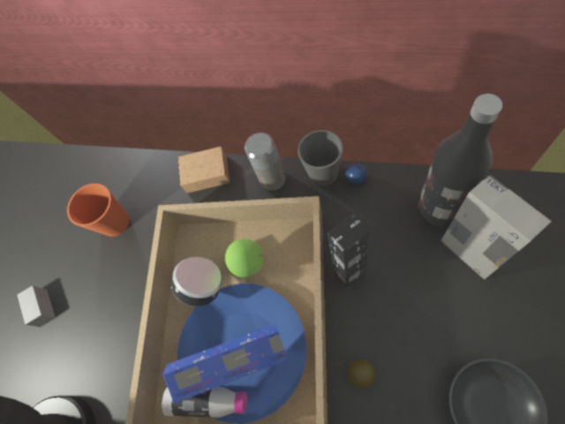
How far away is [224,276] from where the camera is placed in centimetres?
75.2

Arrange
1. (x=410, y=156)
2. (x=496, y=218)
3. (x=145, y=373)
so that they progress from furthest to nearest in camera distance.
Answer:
(x=410, y=156)
(x=145, y=373)
(x=496, y=218)

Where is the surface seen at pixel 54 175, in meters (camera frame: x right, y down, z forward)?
(-0.522, -0.084, 0.919)

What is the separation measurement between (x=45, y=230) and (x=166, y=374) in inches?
18.96

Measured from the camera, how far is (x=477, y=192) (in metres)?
0.535

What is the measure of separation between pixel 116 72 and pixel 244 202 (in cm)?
79.5

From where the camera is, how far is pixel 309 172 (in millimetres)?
748

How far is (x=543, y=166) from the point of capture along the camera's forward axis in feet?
4.895

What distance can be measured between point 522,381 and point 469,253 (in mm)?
198

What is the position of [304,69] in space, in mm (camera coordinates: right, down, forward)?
(59, -388, 1093)

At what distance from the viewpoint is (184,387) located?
589mm

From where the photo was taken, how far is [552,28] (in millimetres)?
858

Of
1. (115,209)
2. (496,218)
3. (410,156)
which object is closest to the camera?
(496,218)

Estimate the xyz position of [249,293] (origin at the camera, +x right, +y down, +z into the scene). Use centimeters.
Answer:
(-5.9, 14.5, 71.4)

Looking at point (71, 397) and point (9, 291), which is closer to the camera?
point (71, 397)

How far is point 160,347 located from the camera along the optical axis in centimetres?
70.9

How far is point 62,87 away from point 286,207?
107.1cm

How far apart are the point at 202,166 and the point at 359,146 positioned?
0.736m

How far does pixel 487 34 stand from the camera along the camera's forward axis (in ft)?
2.947

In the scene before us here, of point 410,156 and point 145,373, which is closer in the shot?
point 145,373

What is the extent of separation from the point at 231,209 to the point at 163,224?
5.14 inches

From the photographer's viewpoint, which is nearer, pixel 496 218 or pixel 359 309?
pixel 496 218

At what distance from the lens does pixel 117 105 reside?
4.621ft
